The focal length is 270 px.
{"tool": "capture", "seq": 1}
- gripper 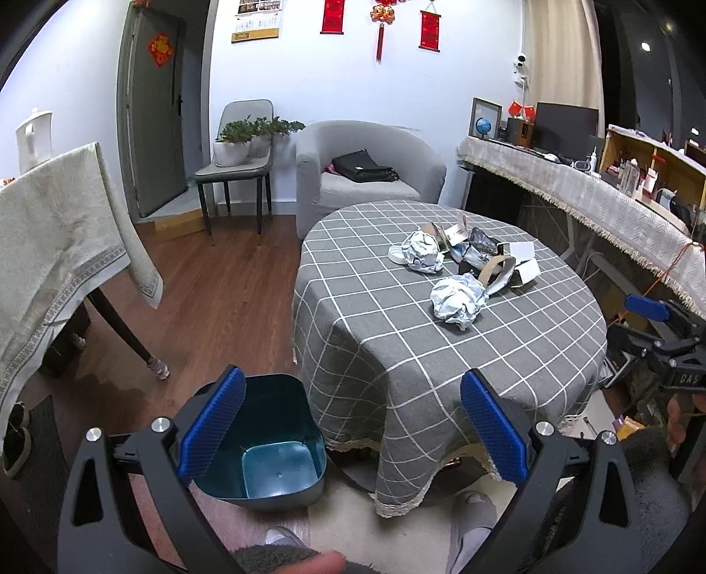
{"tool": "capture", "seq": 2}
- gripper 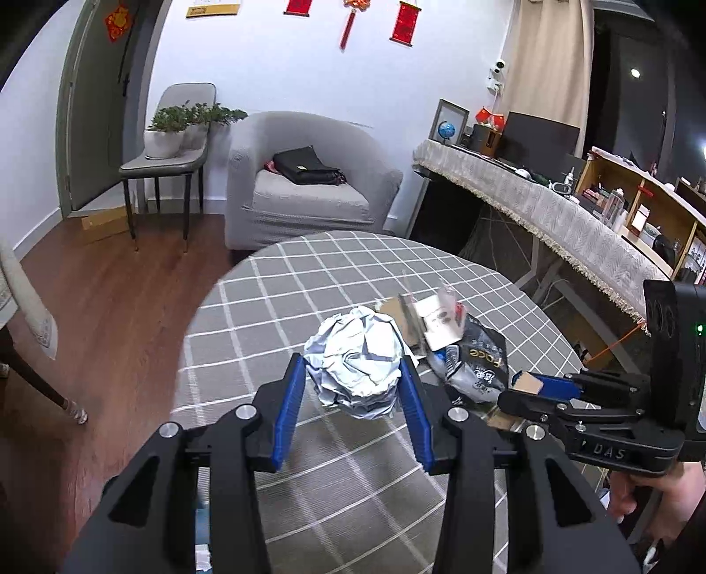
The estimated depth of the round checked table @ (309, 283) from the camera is 0.291 m.
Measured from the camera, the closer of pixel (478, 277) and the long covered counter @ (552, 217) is pixel (478, 277).
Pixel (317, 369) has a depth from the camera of 0.112 m.
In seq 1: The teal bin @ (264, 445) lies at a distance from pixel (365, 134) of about 1.668 m.
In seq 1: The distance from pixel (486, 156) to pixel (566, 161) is 0.559 m.
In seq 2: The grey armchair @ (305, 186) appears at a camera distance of 1.099 m.
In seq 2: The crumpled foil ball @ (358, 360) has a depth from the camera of 0.110 m.
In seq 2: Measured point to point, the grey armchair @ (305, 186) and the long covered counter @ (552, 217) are 1.004 m apart.
